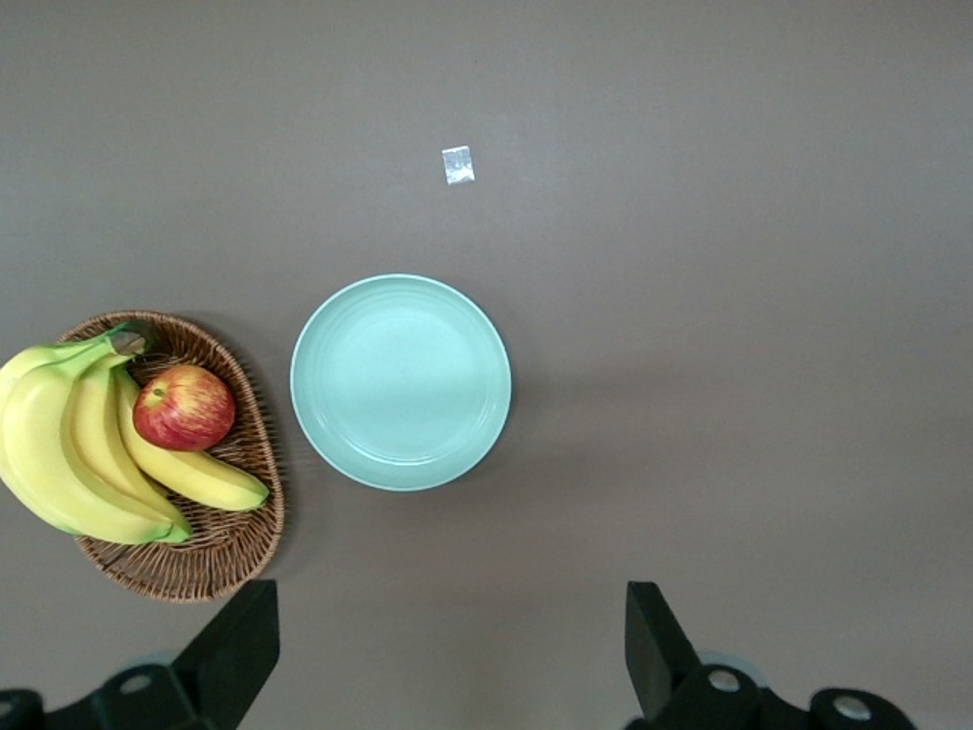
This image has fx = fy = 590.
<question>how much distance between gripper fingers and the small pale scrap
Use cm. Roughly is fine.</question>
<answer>43 centimetres</answer>
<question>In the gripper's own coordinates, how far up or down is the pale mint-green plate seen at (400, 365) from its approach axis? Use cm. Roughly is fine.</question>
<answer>3 centimetres up</answer>
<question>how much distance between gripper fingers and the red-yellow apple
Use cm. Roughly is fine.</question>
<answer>40 centimetres</answer>
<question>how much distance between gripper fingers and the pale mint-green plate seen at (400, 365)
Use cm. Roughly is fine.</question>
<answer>39 centimetres</answer>
